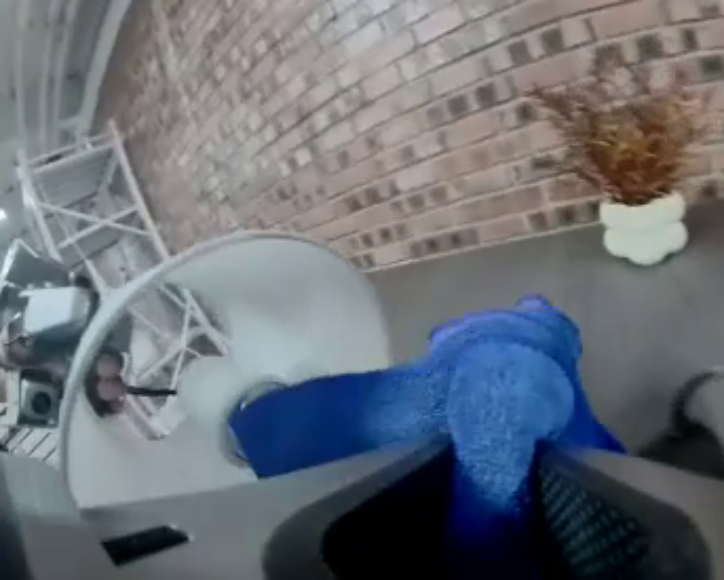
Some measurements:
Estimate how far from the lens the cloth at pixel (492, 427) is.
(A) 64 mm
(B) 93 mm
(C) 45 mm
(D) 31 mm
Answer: (B)
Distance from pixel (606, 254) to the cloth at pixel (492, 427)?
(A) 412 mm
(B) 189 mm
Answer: (A)
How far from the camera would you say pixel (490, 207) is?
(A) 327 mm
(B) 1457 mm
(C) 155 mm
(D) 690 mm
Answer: (D)
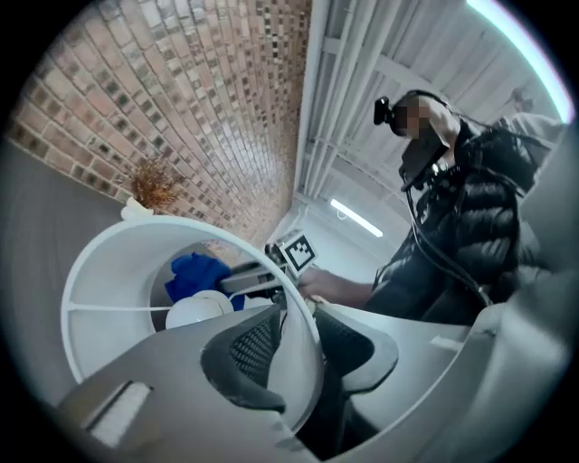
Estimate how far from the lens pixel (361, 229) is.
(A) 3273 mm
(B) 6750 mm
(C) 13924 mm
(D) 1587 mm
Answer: (A)
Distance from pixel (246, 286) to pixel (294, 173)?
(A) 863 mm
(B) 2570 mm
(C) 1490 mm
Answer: (B)
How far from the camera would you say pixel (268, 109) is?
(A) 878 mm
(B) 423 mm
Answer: (A)
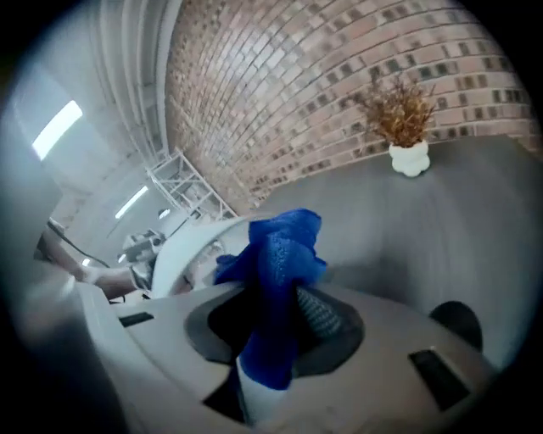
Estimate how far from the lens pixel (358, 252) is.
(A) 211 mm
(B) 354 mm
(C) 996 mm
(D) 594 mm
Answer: (A)
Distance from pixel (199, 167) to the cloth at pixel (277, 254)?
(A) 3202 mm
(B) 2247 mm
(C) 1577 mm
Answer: (B)
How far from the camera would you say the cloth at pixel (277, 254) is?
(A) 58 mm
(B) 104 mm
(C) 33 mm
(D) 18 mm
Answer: (B)
